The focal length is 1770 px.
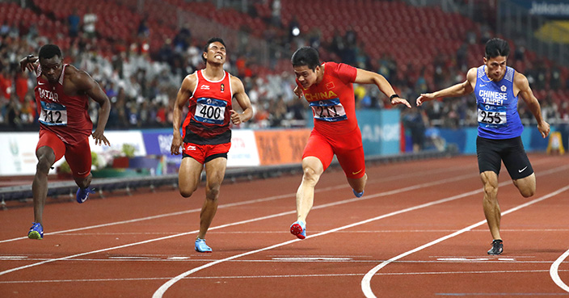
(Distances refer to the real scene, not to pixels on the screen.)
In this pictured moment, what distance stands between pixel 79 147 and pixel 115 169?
18586mm

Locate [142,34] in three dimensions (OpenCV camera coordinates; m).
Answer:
(-4.68, -3.78, 58.50)

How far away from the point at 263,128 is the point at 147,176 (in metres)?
14.6

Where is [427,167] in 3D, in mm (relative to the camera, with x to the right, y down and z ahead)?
(4870, 631, 60250)

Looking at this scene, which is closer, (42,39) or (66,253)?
(66,253)

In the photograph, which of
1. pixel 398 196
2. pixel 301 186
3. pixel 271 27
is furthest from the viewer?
pixel 271 27

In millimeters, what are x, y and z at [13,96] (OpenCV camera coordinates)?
(-6551, -1269, 42875)

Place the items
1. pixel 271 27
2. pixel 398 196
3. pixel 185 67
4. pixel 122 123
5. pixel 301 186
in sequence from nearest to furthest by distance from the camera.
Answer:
pixel 301 186, pixel 398 196, pixel 122 123, pixel 185 67, pixel 271 27

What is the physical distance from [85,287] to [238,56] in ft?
164

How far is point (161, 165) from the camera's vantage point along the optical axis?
42.6 metres

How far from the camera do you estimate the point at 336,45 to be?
77.8 meters

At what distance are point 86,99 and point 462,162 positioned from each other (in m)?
46.4

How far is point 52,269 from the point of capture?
55.3 ft

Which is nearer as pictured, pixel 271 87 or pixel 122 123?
pixel 122 123

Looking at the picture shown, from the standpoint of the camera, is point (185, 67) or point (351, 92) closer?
point (351, 92)

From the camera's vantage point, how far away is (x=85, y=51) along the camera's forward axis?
163 ft

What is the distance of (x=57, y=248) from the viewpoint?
803 inches

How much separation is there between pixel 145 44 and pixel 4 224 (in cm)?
3026

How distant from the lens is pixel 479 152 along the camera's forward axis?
19.6m

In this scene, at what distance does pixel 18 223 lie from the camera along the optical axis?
2650 cm

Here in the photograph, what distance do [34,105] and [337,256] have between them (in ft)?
88.2

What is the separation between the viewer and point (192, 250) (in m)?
19.7

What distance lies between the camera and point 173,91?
176 ft
